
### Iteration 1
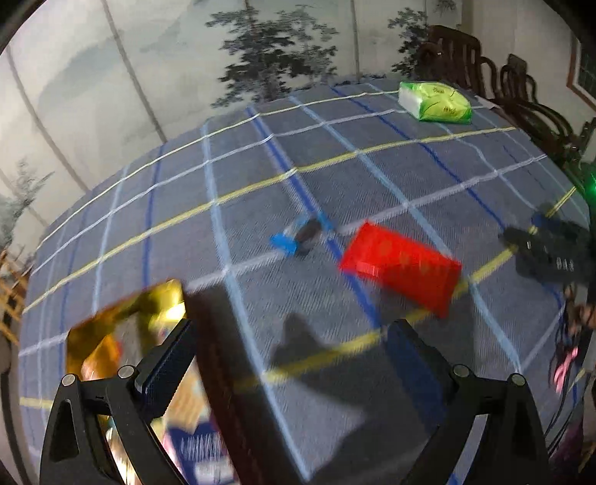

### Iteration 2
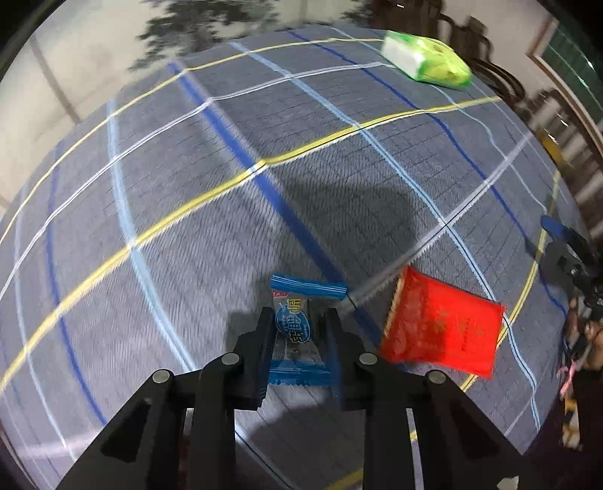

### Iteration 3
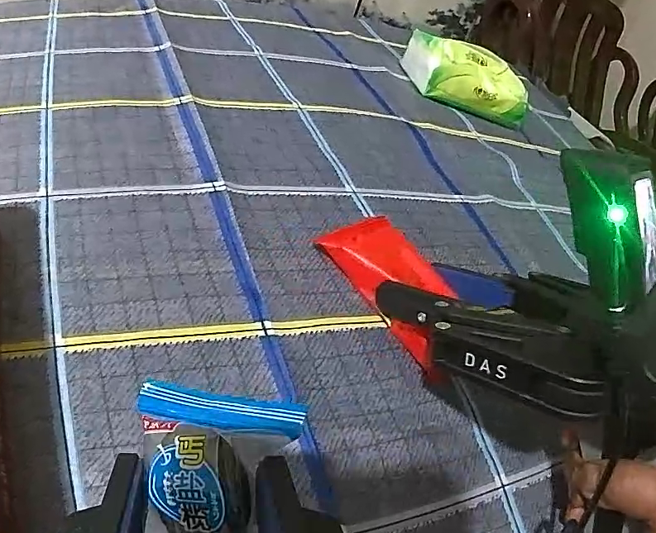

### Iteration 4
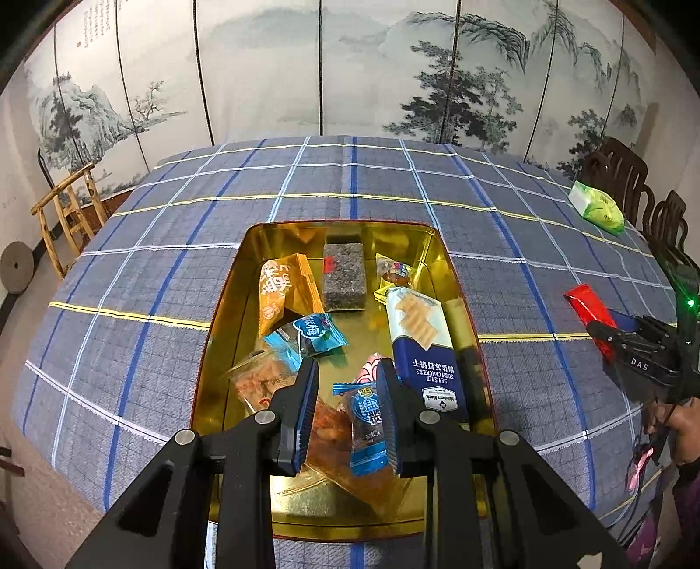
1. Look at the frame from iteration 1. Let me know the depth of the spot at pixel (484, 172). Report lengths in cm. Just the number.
26.7
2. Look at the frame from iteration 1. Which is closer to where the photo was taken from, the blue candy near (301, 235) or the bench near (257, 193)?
blue candy
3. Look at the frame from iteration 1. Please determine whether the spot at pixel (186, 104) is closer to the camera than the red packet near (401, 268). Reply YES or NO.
NO
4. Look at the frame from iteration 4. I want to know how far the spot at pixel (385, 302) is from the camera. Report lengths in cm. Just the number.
21.6
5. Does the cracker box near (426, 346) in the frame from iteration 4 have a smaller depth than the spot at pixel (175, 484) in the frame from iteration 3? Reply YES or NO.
NO
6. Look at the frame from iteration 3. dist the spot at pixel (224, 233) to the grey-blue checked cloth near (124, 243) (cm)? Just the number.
5.9
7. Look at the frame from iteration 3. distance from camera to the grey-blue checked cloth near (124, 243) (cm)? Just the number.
26.3
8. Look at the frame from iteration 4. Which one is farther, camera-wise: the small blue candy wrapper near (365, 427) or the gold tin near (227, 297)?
gold tin
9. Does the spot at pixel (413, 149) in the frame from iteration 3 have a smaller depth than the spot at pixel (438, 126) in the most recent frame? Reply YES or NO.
YES
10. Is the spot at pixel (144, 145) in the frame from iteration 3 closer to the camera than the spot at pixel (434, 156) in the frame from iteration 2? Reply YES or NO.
NO
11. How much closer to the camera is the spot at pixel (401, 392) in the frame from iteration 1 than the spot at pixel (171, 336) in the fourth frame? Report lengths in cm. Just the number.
6.8
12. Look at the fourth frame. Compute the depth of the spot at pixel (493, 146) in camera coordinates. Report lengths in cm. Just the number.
95.0
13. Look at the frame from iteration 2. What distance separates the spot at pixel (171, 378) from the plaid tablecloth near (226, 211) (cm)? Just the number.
11.0
